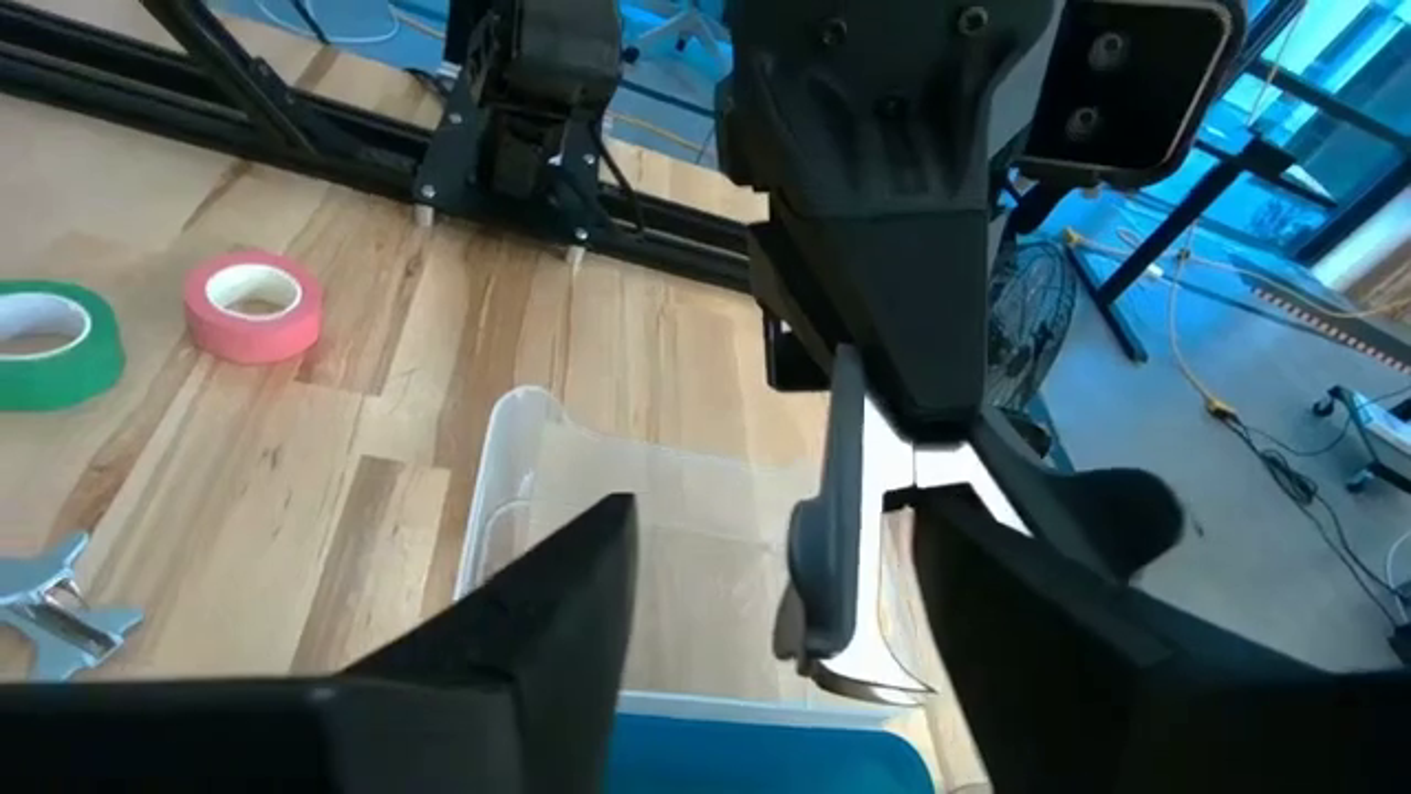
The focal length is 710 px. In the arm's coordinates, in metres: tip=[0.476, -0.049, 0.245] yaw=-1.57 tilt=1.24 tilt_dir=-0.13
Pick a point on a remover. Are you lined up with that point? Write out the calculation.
Remover: pixel (65, 625)
Where the gripper would land if lowered vertically: (789, 516)
Error right in the picture ~ -0.184 m
Error up in the picture ~ 0.069 m (as if seen from straight overhead; perspective puts the point's pixel below the landing spot)
Picture right, in the arm's axes = (cos(yaw), sin(yaw)) = (cos(-1.57), sin(-1.57)) = (0.001, -1.000)
Picture up, in the arm's axes = (-sin(yaw), cos(yaw)) = (1.000, 0.001)
Move = error right * picture right + error up * picture up = -0.184 * (0.001, -1.000) + 0.069 * (1.000, 0.001) = (0.069, 0.184) m
Goal = tip + move = (0.476, -0.049) + (0.069, 0.184) = (0.545, 0.135) m
Distance to move = sqrt(0.069**2 + 0.184**2) = 0.197 m
Lined up (within 0.02 m)? 0.197 >= 0.02, so no
